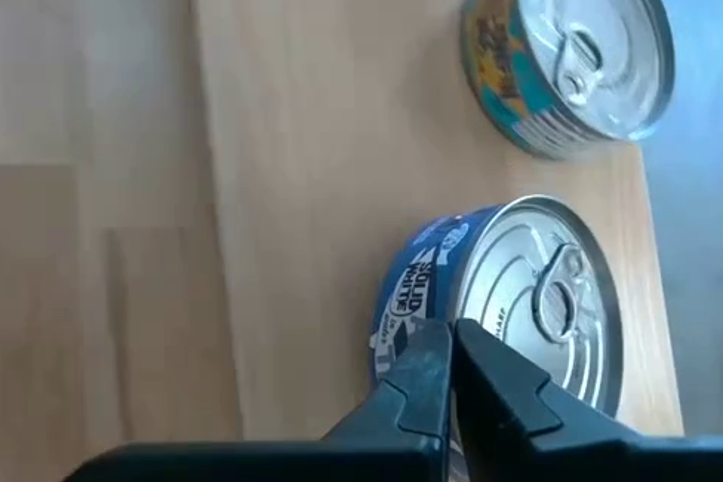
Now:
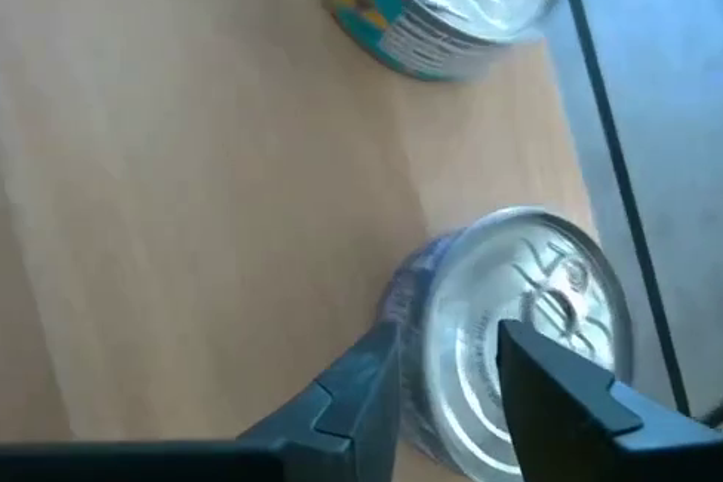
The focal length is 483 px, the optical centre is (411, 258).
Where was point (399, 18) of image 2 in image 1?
[542, 111]
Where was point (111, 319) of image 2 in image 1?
[285, 342]
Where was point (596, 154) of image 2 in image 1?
hidden
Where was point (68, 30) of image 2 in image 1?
[280, 93]
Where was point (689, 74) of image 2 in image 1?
[714, 141]
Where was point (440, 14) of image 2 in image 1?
[578, 112]
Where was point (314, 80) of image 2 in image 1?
[455, 150]
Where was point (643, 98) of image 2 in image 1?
[668, 159]
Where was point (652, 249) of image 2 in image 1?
hidden
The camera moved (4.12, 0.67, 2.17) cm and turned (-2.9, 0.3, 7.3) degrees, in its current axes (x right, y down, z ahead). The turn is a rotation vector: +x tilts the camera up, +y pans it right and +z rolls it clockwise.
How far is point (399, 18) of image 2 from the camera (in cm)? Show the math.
Match in image 1: (542, 111)
Lens distortion: small
With the camera's turn undone = (542, 111) rotated by (2.9, -0.3, -7.3) degrees = (520, 68)
Shift in x = 520 − 399 = 121 px
Pixels from centre = 520 − 411 = 109 px
Depth = (focal length × move right − pixels from centre × move ahead) ÷ shift = (483 × 4.12 − 109 × 2.17) ÷ 121 = (1989.96 − 236.53) ÷ 121 = 1753.43 ÷ 121 = 14.5 cm
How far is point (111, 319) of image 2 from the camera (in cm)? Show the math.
Match in image 1: (285, 342)
Lens distortion: small
With the camera's turn undone = (285, 342) rotated by (2.9, -0.3, -7.3) degrees = (293, 332)
Shift in x = 293 − 111 = 182 px
Pixels from centre = 293 − 411 = -118 px
Depth = (focal length × move right − pixels from centre × move ahead) ÷ shift = (483 × 4.12 − (-118) × 2.17) ÷ 182 = (1989.96 − (-256.06)) ÷ 182 = 2246.02 ÷ 182 = 12.3 cm
